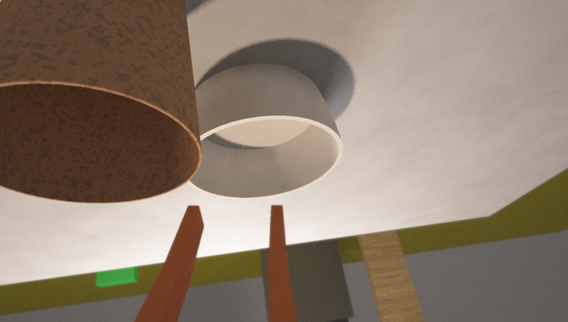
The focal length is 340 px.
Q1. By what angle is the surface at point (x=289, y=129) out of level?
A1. 0 degrees.

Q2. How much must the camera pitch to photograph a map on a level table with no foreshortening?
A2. 61 degrees.

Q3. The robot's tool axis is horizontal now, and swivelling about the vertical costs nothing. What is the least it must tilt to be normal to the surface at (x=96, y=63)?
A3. 3 degrees.

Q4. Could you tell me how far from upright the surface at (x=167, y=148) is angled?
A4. 3 degrees.

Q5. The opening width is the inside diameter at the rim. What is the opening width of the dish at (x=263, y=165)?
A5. 13cm.

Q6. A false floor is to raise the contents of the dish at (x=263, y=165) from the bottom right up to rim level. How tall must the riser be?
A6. 5cm.

